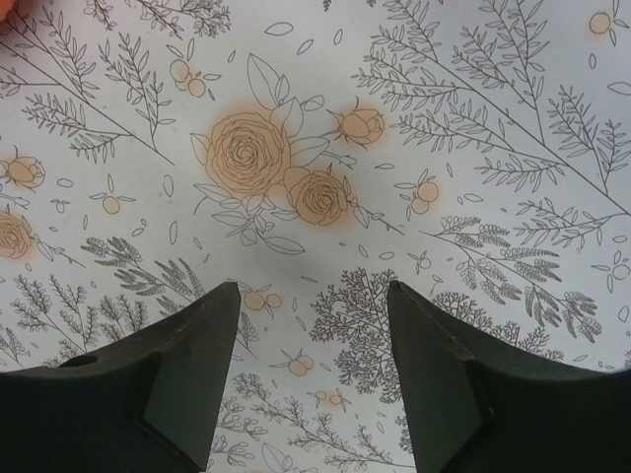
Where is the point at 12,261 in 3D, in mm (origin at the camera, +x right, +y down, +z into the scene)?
(-169, 12, 213)

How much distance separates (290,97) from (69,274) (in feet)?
0.51

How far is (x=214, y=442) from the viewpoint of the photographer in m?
0.24

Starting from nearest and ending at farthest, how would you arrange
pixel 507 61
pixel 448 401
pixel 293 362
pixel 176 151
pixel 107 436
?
pixel 107 436
pixel 448 401
pixel 507 61
pixel 176 151
pixel 293 362

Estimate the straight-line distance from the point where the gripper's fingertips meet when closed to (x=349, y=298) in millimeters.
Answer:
60

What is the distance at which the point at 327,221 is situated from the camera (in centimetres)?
19.4

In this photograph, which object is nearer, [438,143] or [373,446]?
[438,143]

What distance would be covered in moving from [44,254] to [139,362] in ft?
0.59

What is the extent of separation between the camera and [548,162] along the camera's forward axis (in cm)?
17.8

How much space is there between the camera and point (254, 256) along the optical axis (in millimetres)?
202

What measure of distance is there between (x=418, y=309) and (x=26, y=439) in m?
0.09

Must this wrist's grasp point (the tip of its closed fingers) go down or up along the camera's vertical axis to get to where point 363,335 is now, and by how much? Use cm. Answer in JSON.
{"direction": "down", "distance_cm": 3.3}

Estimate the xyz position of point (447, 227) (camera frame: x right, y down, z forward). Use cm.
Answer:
(6.5, -0.7, 19.0)

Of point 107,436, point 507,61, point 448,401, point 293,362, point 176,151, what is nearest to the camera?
point 107,436

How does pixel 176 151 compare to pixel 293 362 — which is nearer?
pixel 176 151

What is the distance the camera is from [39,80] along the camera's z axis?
0.18 meters

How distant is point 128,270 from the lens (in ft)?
0.69

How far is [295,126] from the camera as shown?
0.593 feet

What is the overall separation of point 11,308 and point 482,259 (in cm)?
26.4

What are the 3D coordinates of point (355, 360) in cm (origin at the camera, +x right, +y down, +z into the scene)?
(2.2, 6.7, 21.7)

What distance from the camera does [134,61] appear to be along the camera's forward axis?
17.7 centimetres

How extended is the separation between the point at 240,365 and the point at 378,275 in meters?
0.10

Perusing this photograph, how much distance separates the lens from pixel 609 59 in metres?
0.16

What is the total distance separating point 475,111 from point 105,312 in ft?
0.72

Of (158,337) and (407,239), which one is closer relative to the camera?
(158,337)

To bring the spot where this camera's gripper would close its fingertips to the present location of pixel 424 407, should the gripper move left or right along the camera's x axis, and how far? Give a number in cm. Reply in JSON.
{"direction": "right", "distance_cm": 3.0}

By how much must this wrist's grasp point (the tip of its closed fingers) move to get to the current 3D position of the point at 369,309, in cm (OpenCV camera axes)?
(3.0, 1.8, 5.8)
